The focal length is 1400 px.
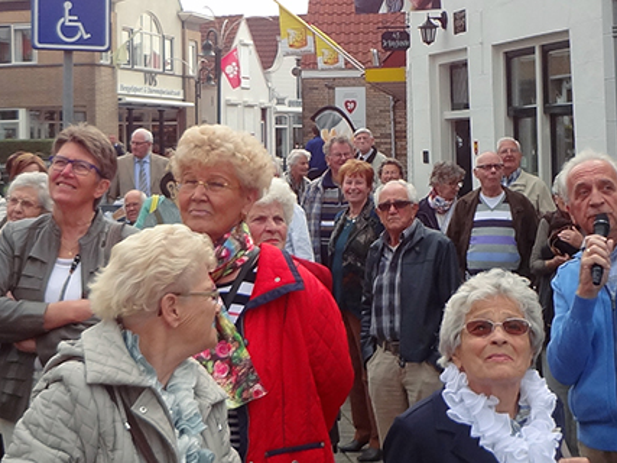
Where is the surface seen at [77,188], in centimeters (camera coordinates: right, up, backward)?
(-76, 14, -462)

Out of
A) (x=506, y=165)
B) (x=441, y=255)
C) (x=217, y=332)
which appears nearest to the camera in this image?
(x=217, y=332)

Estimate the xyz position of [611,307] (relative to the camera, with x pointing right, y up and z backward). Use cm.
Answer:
(100, -25, -459)

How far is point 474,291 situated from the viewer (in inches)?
149

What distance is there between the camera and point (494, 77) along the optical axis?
12463 millimetres

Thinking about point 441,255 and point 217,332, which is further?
point 441,255

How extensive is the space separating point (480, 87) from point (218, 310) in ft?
31.2

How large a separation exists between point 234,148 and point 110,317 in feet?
3.84

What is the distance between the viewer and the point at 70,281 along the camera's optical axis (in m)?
4.59

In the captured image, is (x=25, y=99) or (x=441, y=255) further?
(x=25, y=99)

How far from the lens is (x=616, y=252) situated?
15.2ft

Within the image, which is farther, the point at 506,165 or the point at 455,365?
the point at 506,165

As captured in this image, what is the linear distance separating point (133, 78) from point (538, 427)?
4686 cm

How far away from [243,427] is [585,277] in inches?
45.5

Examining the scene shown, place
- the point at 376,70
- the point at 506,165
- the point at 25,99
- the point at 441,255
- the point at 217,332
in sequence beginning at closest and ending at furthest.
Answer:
the point at 217,332, the point at 441,255, the point at 506,165, the point at 376,70, the point at 25,99

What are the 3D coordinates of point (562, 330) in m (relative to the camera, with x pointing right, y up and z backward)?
(0.84, -0.33, -4.61)

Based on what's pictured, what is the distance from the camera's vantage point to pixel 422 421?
140 inches

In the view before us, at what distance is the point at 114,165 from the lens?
15.6 ft

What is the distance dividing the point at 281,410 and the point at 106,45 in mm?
9348

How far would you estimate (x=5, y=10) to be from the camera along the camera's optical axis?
4401 centimetres

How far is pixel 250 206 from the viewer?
174 inches

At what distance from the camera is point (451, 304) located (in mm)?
3844

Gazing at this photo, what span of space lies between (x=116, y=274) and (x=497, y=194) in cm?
594
